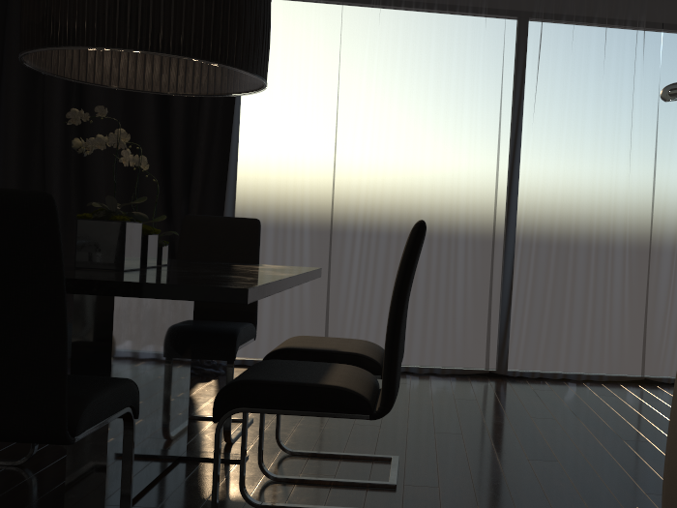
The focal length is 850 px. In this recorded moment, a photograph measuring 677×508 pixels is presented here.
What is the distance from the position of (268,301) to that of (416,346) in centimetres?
103

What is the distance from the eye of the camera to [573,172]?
5.67 metres

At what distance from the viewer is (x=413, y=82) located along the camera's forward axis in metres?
5.69

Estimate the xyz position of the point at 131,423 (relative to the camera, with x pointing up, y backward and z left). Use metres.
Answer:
(-0.47, -2.42, 0.57)

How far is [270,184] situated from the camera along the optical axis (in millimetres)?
5656

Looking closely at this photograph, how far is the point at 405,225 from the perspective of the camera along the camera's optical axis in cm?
569

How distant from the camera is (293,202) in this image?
5.71 meters

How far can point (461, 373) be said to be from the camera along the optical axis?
5.71m

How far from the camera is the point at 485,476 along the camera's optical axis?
3.27 m

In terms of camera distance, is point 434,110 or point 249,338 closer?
point 249,338

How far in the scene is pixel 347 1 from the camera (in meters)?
5.66

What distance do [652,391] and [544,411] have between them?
49.1 inches

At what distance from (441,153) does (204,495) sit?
132 inches

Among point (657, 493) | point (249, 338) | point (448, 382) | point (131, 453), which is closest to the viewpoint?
point (131, 453)

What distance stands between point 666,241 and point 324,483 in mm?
3595

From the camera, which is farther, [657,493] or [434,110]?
[434,110]

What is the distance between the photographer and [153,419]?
300 centimetres

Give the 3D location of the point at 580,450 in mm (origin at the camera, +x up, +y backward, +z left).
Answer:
(-888, -3752, -1093)

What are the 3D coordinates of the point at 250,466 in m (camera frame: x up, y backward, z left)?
(-0.82, -3.30, 0.34)

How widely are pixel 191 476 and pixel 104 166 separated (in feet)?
9.36

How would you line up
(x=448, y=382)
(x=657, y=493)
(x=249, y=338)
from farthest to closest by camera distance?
(x=448, y=382) > (x=249, y=338) > (x=657, y=493)

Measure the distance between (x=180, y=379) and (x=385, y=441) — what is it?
39.4 inches
